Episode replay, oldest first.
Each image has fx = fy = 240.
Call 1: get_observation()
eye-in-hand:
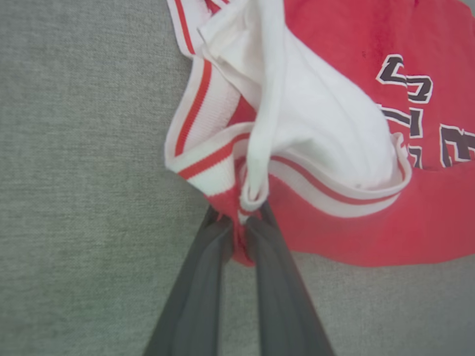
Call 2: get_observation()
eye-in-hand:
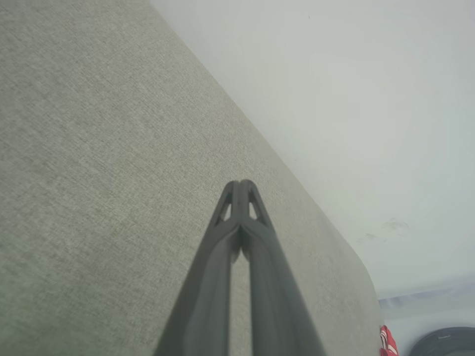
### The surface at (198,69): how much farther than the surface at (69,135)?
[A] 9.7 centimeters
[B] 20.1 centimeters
B

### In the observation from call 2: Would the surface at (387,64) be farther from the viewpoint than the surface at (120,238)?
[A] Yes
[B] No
A

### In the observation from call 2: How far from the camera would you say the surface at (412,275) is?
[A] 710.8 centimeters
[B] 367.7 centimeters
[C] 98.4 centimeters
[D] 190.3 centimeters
C

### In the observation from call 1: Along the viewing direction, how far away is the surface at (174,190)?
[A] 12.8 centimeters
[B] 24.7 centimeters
A

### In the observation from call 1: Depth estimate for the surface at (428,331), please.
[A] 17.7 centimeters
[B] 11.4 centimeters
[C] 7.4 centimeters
A

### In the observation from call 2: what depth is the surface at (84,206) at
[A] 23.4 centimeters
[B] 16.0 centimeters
B

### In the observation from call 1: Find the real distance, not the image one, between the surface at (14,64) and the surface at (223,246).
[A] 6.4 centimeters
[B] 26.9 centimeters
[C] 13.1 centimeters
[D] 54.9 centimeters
C

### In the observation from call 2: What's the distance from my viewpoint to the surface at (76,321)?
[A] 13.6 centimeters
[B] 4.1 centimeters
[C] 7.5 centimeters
A

